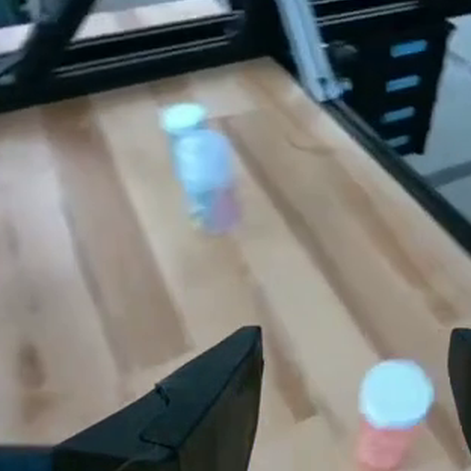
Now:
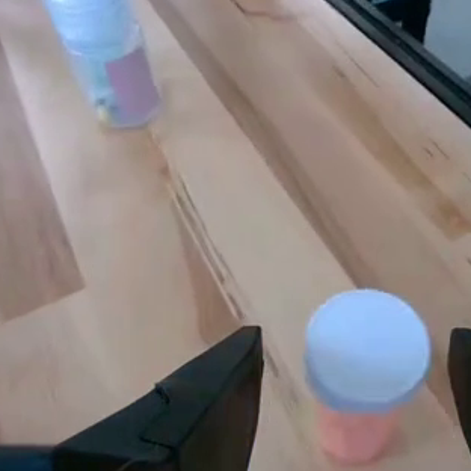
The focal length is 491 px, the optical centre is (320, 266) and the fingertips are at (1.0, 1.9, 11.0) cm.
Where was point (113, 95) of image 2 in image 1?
[207, 213]
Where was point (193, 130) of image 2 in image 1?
[262, 239]
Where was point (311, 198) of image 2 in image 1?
[348, 293]
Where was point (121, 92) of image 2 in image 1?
[215, 212]
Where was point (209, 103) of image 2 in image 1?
[272, 218]
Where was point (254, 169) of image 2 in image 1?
[307, 271]
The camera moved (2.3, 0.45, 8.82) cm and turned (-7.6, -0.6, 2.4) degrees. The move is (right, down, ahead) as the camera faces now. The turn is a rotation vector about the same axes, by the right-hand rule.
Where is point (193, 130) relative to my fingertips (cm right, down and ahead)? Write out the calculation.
Match in image 1: (262, 239)
Lens distortion: small
Corrected for the turn = (262, 239) rotated by (7.6, 0.6, -2.4) degrees = (264, 175)
Shift in x = 264 − 193 = 71 px
Pixels from centre = 264 − 320 = -56 px
Depth = (focal length × move right − pixels from centre × move ahead) ÷ shift = (491 × 2.3 − (-56) × 8.82) ÷ 71 = (1129.3 − (-493.92)) ÷ 71 = 1623.22 ÷ 71 = 22.9 cm
Right of the camera = (x − centre x) × depth ÷ focal length = (193 − 320) × 22.9 ÷ 491 = -5.9 cm
Down from the camera = (y − centre y) × depth ÷ focal length = (130 − 266) × 22.9 ÷ 491 = -6.3 cm
Offset = (right, down, depth) − fingertips = (-5.9, -6.3, 22.9) − (1.0, 1.9, 11.0) = (-6.9, -8.2, 11.9) cm
If I closed now, would that point be between the fingertips? no
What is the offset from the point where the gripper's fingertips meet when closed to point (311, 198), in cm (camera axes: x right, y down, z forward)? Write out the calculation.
Match in image 1: (348, 293)
Lens distortion: small
Corrected for the turn = (348, 293) rotated by (7.6, 0.6, -2.4) degrees = (353, 226)
Shift in x = 353 − 311 = 42 px
Pixels from centre = 353 − 320 = 33 px
Depth = (focal length × move right − pixels from centre × move ahead) ÷ shift = (491 × 2.3 − 33 × 8.82) ÷ 42 = (1129.3 − 291.06) ÷ 42 = 838.24 ÷ 42 = 20.0 cm
Right of the camera = (x − centre x) × depth ÷ focal length = (311 − 320) × 20.0 ÷ 491 = -0.4 cm
Down from the camera = (y − centre y) × depth ÷ focal length = (198 − 266) × 20.0 ÷ 491 = -2.8 cm
Offset = (right, down, depth) − fingertips = (-0.4, -2.8, 20.0) − (1.0, 1.9, 11.0) = (-1.4, -4.7, 9.0) cm
If I closed now, would that point be between the fingertips? no
